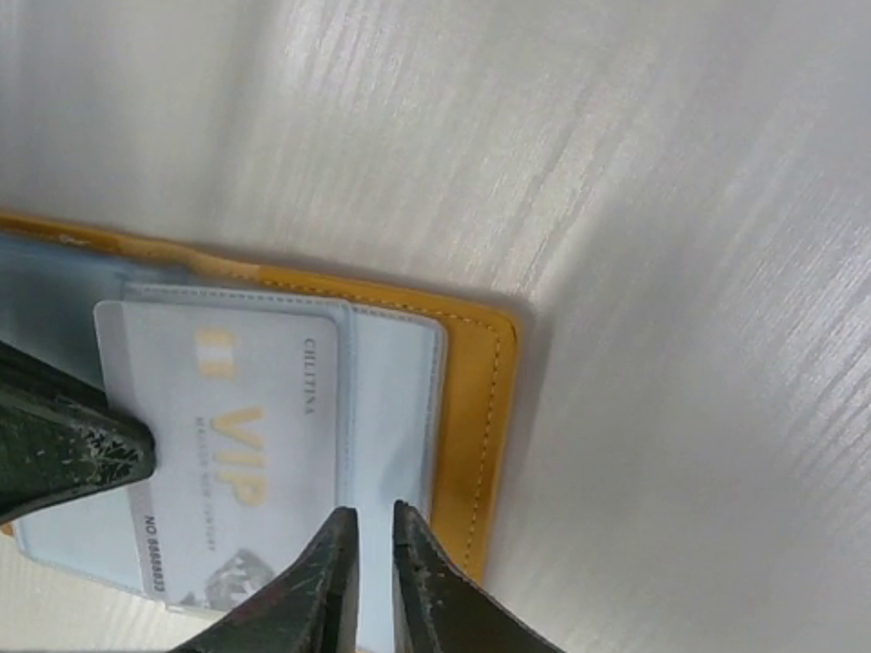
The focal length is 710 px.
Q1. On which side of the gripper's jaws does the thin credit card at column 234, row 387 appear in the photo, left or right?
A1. Left.

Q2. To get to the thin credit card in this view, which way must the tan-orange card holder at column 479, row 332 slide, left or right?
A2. Left.

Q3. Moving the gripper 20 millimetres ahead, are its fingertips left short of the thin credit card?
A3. Yes.

